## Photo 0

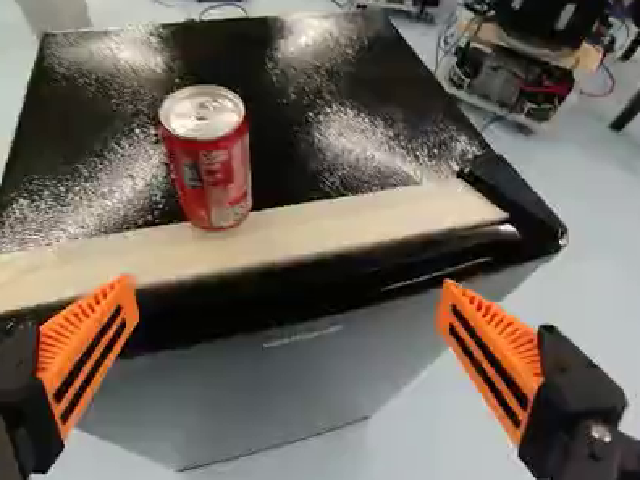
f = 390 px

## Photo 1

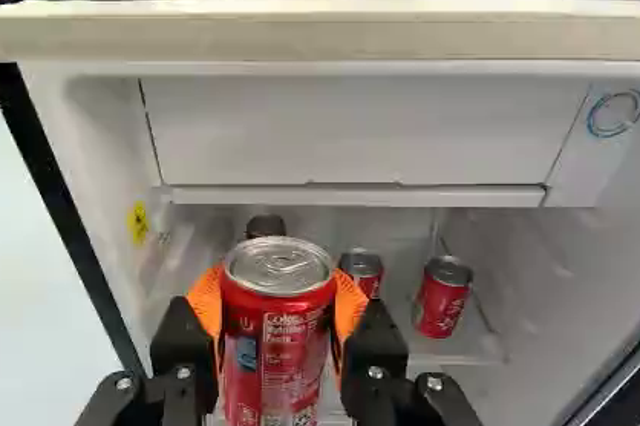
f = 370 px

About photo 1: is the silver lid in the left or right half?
Right
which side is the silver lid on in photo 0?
Left
